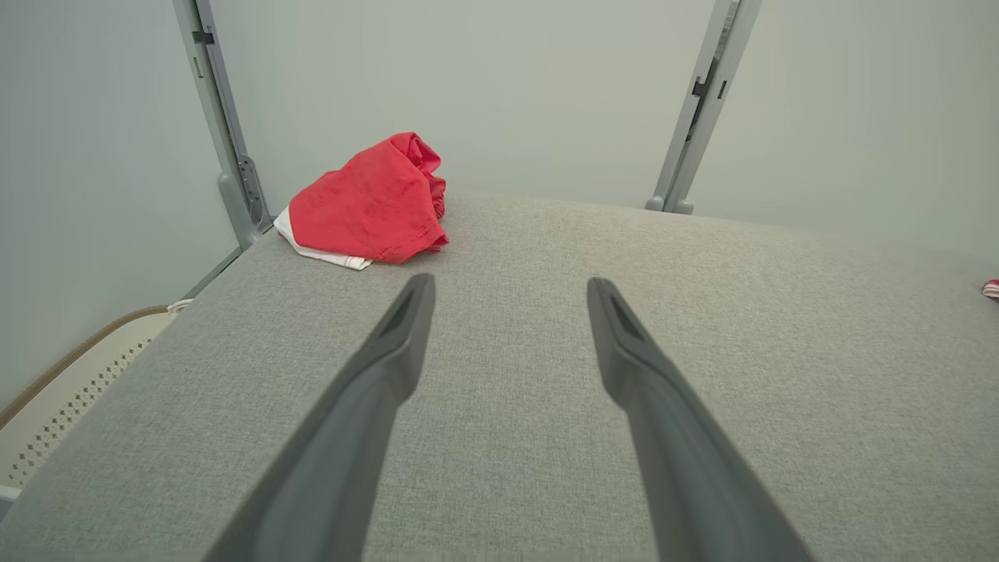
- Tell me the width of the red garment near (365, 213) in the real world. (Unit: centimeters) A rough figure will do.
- roughly 16 cm
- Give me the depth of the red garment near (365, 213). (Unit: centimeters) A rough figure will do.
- Approximately 38 cm.
